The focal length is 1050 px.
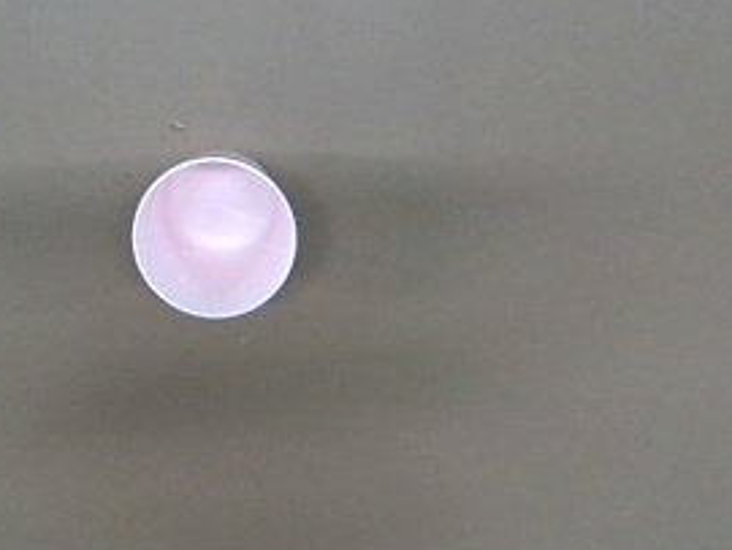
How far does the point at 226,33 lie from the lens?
54.1cm

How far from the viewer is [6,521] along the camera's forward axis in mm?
608

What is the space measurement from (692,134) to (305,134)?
0.211 metres

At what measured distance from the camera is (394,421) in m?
0.613

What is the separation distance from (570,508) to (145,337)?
27.5 cm

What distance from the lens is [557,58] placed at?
1.843 ft

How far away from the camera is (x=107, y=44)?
0.536m

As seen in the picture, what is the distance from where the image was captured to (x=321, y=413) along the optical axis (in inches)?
23.90

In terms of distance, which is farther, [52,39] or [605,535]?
[605,535]

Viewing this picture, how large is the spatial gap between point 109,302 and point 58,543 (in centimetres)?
15.6

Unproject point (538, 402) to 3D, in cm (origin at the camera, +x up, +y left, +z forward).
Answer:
(-7.4, -10.0, 61.8)

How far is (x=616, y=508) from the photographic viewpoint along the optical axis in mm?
644

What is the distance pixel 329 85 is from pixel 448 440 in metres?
0.218

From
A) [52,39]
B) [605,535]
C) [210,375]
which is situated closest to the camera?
[52,39]

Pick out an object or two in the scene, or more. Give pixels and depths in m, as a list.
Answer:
- cup [215, 239]: 0.559 m

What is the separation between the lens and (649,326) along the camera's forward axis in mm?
611

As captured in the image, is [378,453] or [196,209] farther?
[378,453]

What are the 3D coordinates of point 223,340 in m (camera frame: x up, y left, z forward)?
(-0.037, 0.081, 0.589)
